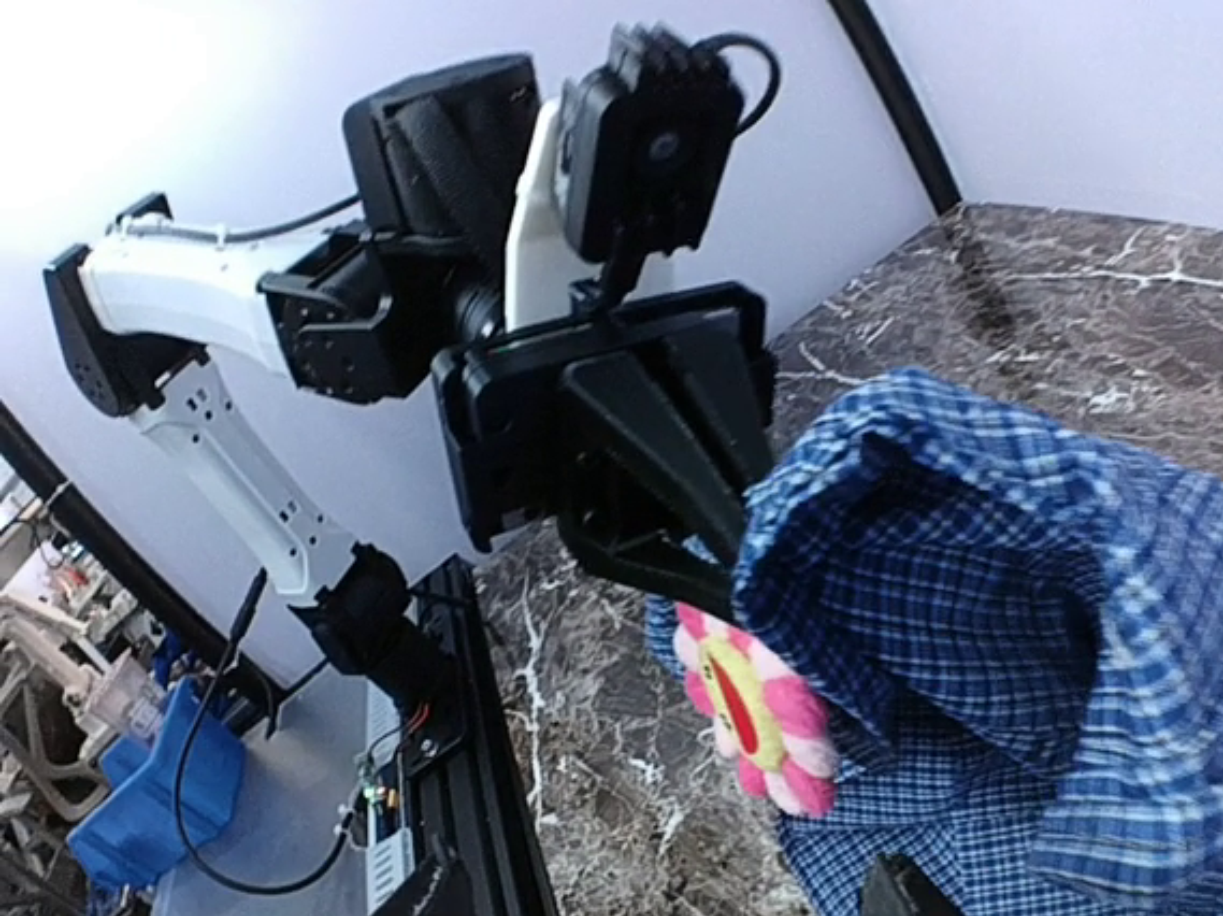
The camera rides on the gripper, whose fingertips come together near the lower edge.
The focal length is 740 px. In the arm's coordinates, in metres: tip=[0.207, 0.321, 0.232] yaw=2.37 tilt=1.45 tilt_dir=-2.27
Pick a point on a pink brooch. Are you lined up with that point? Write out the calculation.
Pink brooch: at (766, 714)
Going straight down, the gripper lands: below the image
Error right in the image ≈ -0.001 m
Error up in the image ≈ 0.071 m
Image right, in the arm's axes = (cos(yaw), sin(yaw)) = (cos(2.37), sin(2.37)) = (-0.717, 0.697)
Image up, in the arm's axes = (-sin(yaw), cos(yaw)) = (-0.697, -0.717)
Move = error right × image right + error up × image up = -0.001 × (-0.717, 0.697) + 0.071 × (-0.697, -0.717) = (-0.049, -0.052) m
Target = tip + move = (0.207, 0.321) + (-0.049, -0.052) = (0.158, 0.269) m
Length of the move = √((-0.049)² + (-0.052)²) = 0.071 m
Lined up (within 0.02 m)? 0.071 ≥ 0.02, so no
